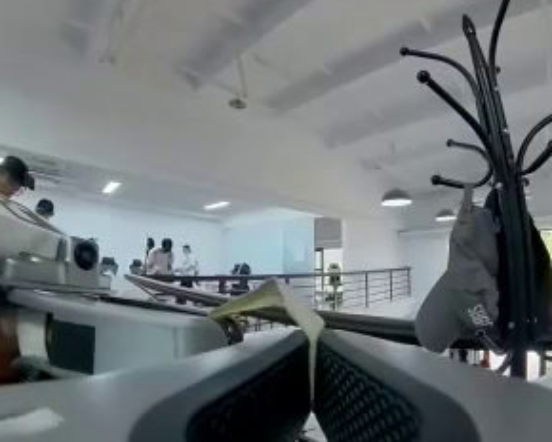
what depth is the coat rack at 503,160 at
~40 centimetres.
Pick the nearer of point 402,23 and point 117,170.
Point 402,23.
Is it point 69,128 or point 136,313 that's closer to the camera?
Point 136,313.
